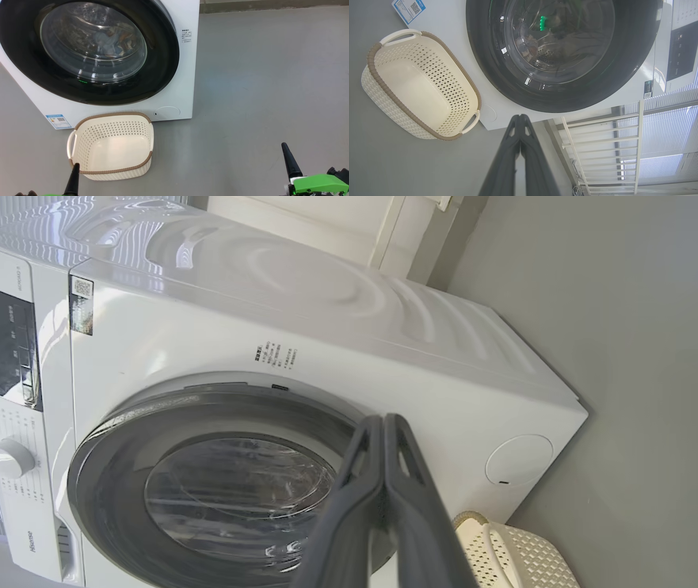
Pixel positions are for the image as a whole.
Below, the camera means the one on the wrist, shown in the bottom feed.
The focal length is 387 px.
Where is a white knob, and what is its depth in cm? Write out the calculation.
Location: (11, 457)
Edge pixels: (0, 441), (22, 477)
Size in the image = √((22 − 0)² + (477 − 441)²) = 42 px
Physical size ≈ 5.6 cm
Distance from the camera = focal length × physical size / size in the image = 387 × 5.6 / 42 = 51.6 cm
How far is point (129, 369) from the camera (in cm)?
46.3
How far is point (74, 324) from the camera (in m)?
0.431
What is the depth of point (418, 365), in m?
0.501
